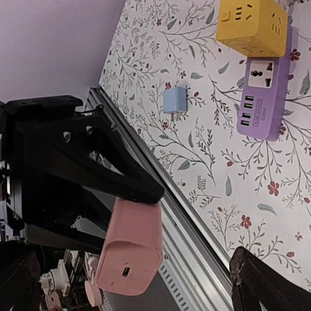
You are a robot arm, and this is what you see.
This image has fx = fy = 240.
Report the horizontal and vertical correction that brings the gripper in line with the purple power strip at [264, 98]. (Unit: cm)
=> The offset is 15.4 cm right and 3.3 cm up.
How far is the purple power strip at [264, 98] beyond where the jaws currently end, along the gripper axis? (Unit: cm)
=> 18.1 cm in the pointing direction.
